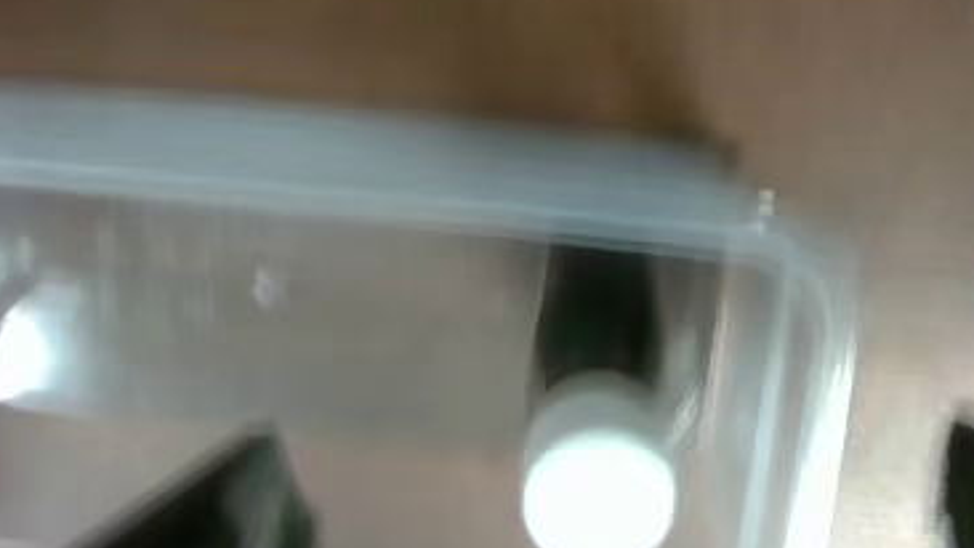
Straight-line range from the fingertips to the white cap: 8cm.
